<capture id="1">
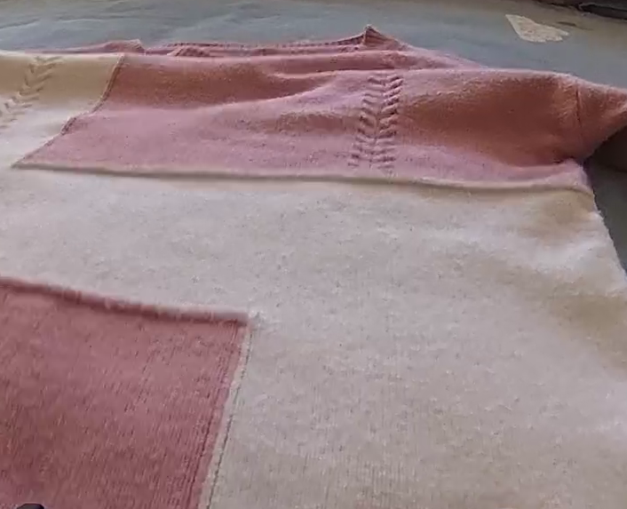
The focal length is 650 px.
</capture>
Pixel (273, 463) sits 16.6 cm from the camera.
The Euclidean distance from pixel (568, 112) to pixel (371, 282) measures 18.1 cm.
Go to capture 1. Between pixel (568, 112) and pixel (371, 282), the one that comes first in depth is pixel (371, 282).
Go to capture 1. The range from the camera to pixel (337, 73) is 41.7 cm.
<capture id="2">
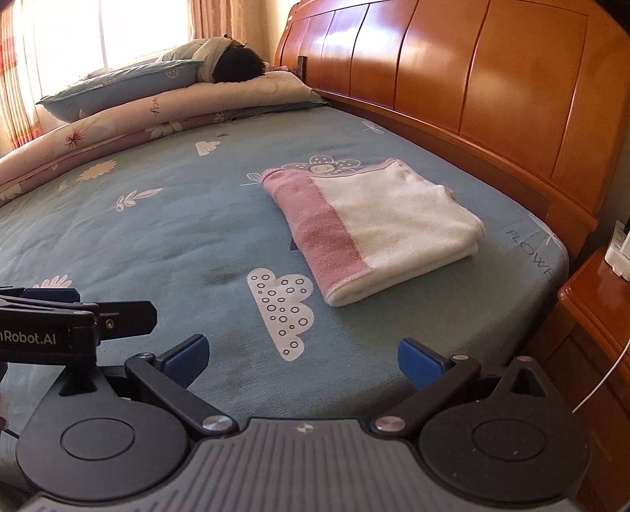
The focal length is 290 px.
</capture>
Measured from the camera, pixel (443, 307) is 30.4 cm away.
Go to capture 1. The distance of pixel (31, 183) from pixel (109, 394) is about 15.8 cm.
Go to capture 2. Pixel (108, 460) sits 3.6 cm from the camera.
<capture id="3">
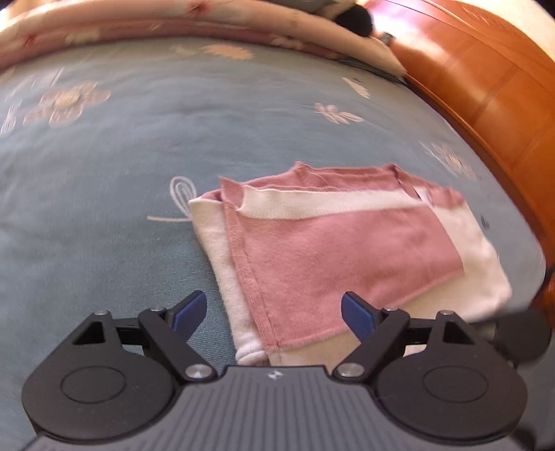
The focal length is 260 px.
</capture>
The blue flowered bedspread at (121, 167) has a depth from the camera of 25.1 cm.
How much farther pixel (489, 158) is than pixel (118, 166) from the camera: 45.2 cm.
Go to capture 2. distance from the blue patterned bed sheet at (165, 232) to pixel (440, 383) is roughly 45.6 cm
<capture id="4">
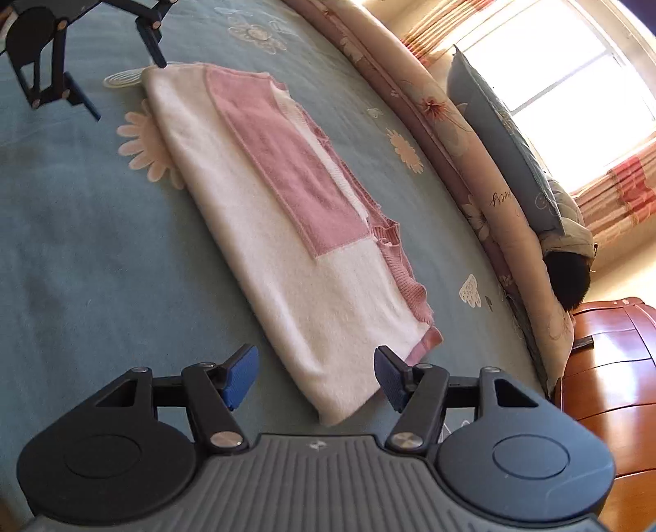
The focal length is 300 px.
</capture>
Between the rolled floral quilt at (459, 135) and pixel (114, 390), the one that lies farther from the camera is the rolled floral quilt at (459, 135).
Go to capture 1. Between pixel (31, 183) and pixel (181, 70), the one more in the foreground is pixel (31, 183).
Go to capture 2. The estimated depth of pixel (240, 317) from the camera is 31.0 cm.
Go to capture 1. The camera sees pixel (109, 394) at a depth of 18.4 cm.
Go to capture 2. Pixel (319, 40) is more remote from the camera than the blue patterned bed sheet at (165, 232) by 57.9 cm.
